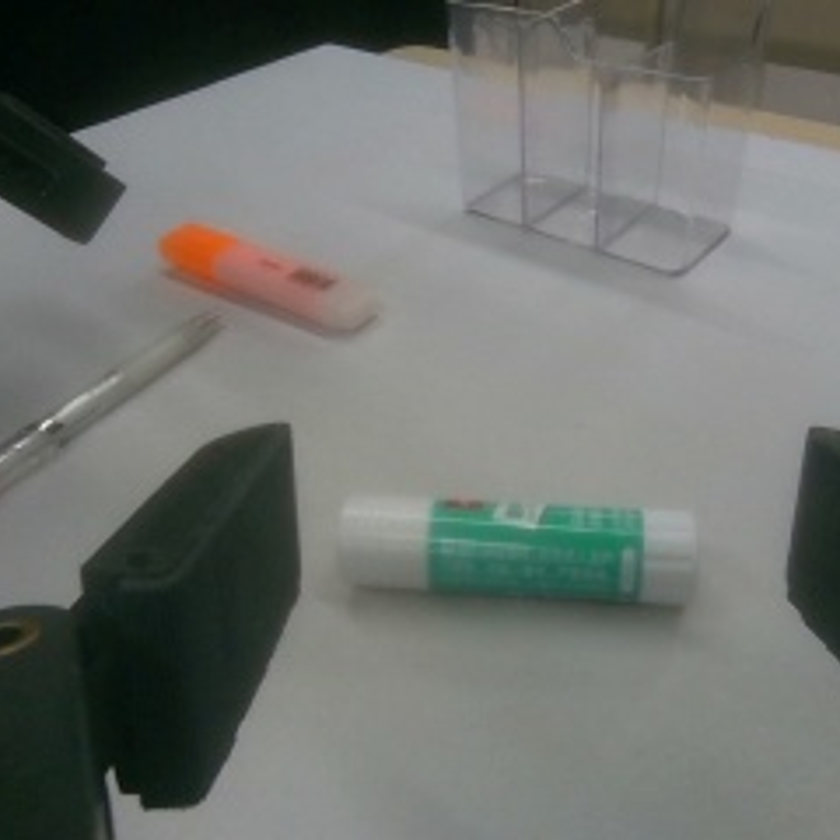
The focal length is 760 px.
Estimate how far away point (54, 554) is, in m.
0.24
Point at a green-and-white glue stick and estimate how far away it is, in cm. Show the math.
Location: (519, 547)
Opposite edges: (337, 539), (697, 559)
Apparent size = sqrt((697 - 337)^2 + (559 - 539)^2) = 361 px
Actual size ≈ 9.5 cm
Depth = focal length * actual size / apparent size = 760 * 9.5 / 361 = 20.0 cm
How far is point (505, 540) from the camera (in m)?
0.20
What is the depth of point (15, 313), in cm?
34.5
